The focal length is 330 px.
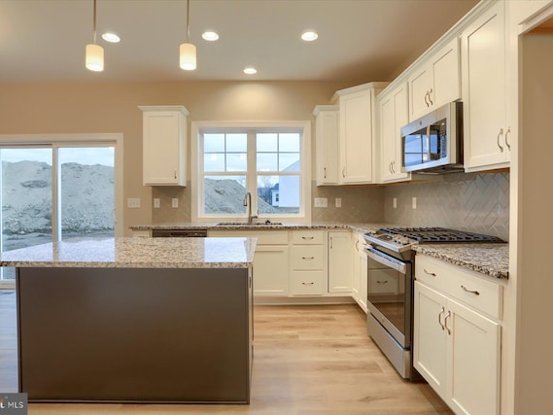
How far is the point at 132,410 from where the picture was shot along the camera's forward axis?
1.75m

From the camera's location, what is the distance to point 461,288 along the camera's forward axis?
5.16 ft

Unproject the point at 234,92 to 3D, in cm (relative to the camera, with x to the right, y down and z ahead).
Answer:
(-53, -143, 406)

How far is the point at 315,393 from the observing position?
1.96m

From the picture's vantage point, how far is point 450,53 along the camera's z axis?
2131mm

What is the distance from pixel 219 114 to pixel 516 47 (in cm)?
329

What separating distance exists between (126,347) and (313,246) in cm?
215

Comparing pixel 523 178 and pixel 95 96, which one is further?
pixel 95 96

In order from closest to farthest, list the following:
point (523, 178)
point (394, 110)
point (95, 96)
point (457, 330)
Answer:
point (523, 178)
point (457, 330)
point (394, 110)
point (95, 96)

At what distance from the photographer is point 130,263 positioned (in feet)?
4.91

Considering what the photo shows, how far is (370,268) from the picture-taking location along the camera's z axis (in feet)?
8.73

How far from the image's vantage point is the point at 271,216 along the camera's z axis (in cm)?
419

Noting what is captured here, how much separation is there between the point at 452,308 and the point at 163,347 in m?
1.52

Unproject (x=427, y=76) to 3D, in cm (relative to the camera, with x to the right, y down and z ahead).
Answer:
(112, -98, 244)

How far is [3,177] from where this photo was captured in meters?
4.24

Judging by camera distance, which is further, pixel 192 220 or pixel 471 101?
pixel 192 220

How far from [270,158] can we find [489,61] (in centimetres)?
274

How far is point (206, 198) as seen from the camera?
419cm

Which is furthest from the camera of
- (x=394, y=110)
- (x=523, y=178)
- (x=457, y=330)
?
(x=394, y=110)

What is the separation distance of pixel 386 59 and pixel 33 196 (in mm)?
4672

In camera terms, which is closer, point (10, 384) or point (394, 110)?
point (10, 384)

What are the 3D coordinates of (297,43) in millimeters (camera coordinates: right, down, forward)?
(202, -1574, 3123)

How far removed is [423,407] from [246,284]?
1.22 metres
